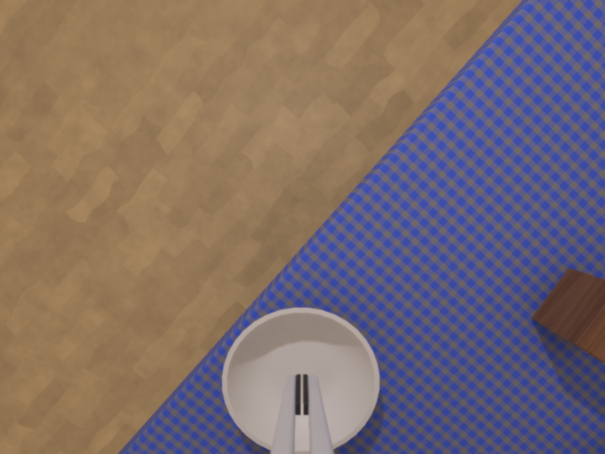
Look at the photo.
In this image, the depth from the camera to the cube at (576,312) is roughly 0.216 m.
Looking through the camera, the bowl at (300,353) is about 0.243 m away.
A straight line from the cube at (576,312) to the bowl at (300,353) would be 0.167 m long.
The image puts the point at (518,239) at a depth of 0.239 m.
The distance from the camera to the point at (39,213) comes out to 1.001 m.
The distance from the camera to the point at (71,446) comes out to 1.086 m.
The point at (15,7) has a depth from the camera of 0.936 m.
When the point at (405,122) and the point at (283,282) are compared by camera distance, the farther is the point at (405,122).
